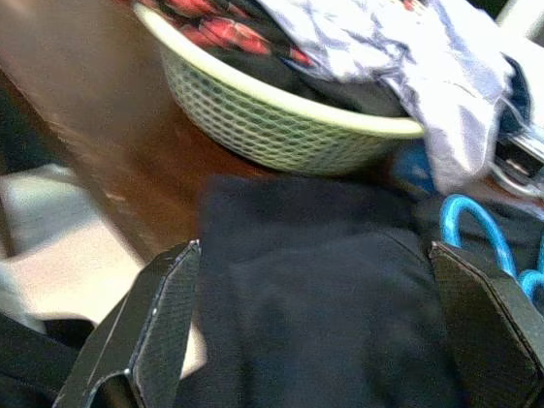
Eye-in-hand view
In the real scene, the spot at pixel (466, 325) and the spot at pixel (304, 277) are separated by 11.5 cm, point to point.
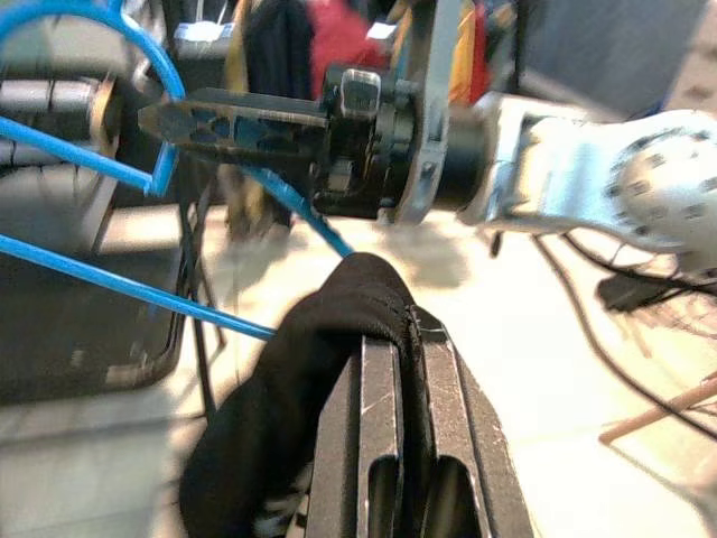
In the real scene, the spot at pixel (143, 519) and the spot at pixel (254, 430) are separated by 94.0 cm, point to point.
